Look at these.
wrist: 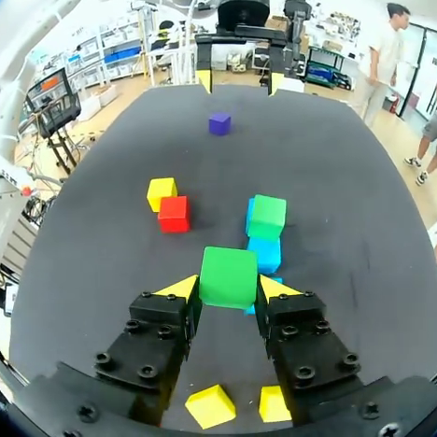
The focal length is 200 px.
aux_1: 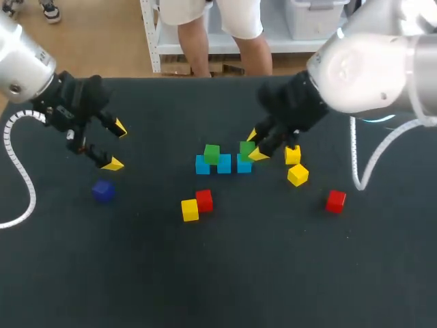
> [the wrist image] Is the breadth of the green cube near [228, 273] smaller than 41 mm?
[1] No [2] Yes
[2]
